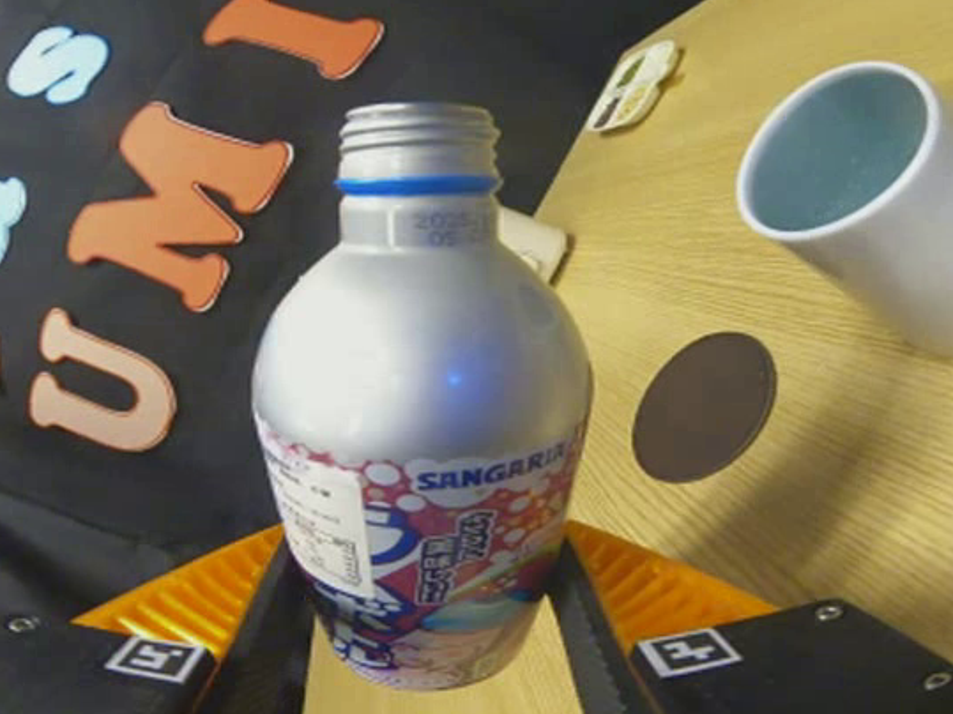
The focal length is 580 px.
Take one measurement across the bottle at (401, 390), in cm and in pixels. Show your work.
True size ~ 5.7 cm
Edges: (257, 362), (583, 427)
Size in the image = sqrt((583 - 257)**2 + (427 - 362)**2) = 332 px
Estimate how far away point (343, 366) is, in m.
0.088
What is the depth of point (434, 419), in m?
0.085
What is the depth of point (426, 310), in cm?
8.8
